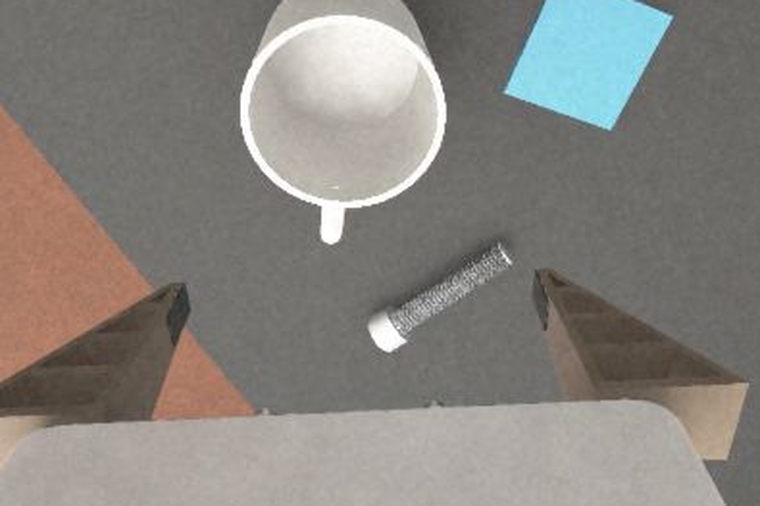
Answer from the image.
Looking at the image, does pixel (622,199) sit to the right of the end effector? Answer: yes
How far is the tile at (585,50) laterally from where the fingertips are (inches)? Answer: Estimate: 4 in right.
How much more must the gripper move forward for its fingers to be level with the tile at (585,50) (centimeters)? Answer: 18 cm along the approach axis.
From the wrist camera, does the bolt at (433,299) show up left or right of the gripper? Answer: Right, I think.
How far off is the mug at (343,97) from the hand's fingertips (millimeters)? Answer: 172 mm away.
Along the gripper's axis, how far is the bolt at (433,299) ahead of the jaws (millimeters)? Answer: 165 mm more.
